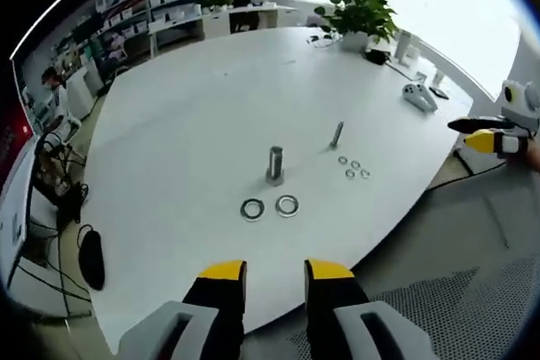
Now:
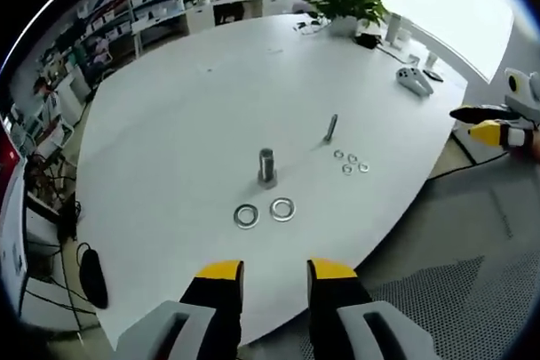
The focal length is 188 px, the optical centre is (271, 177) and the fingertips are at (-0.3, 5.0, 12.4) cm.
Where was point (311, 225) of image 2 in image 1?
[313, 223]
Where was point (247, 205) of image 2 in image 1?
[254, 200]
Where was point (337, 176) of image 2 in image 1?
[341, 180]
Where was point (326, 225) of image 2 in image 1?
[327, 224]
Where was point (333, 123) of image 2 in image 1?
[339, 130]
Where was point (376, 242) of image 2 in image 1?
[373, 244]
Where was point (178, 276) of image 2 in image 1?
[181, 264]
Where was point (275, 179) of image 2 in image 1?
[282, 177]
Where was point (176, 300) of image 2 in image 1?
[179, 300]
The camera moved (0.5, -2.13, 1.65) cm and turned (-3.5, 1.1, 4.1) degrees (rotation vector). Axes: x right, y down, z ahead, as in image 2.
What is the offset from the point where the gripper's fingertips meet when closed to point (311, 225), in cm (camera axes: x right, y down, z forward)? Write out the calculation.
Same point in image 1: (313, 223)
Lens distortion: small
Corrected for the turn = (313, 223) rotated by (3.5, -1.1, -4.1) degrees = (311, 208)
Shift in y = 208 - 225 = -17 px
Pixels from centre = 208 - 177 = 31 px
Depth = (focal length * move down - pixels from centre * move ahead) / shift = (188 * (-2.13) - 31 * 1.65) / (-17) = (-400.44 - 51.15) / (-17) = -451.59 / (-17) = 26.6 cm
Right of the camera ≈ 5.8 cm
Down from the camera ≈ 7.0 cm
From the fingertips = (right, down, depth) - fingertips = (5.8, 7.0, 26.6) - (-0.3, 5.0, 12.4) = (6.1, 2.0, 14.2) cm
Would closing now pinch that exact spot? no
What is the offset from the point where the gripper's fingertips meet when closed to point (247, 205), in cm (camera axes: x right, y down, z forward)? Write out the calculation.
Same point in image 1: (254, 200)
Lens distortion: small
Corrected for the turn = (254, 200) rotated by (3.5, -1.1, -4.1) degrees = (252, 190)
Shift in y = 190 - 205 = -15 px
Pixels from centre = 190 - 177 = 13 px
Depth = (focal length * move down - pixels from centre * move ahead) / shift = (188 * (-2.13) - 13 * 1.65) / (-15) = (-400.44 - 21.45) / (-15) = -421.89 / (-15) = 28.1 cm
Right of the camera = (x - centre x) * depth / focal length = (247 - 271) * 28.1 / 188 = -3.6 cm
Down from the camera = (y - centre y) * depth / focal length = (205 - 177) * 28.1 / 188 = 4.2 cm
From the fingertips = (right, down, depth) - fingertips = (-3.6, 4.2, 28.1) - (-0.3, 5.0, 12.4) = (-3.3, -0.8, 15.7) cm
Would closing now pinch that exact spot? no
